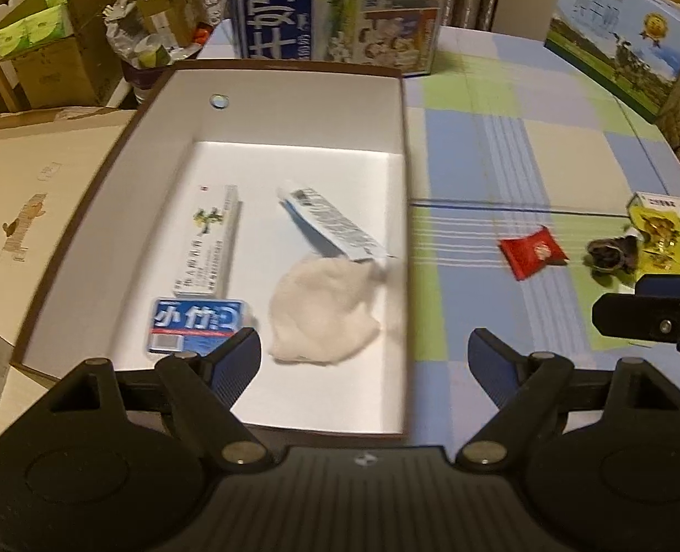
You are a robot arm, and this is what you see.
Work out how far the brown box at x=98, y=193 is from the camera's viewpoint. Give it in centimetres. Roughly is fine.
Answer: 29 centimetres
Say whether the red sachet at x=531, y=251 sits closer to the lens than the checked tablecloth at x=513, y=150 does.
Answer: Yes
What's the distance between the yellow packet at x=658, y=238 and the checked tablecloth at x=513, y=150 (centimetres)? Roughly is fine.
Answer: 22 centimetres
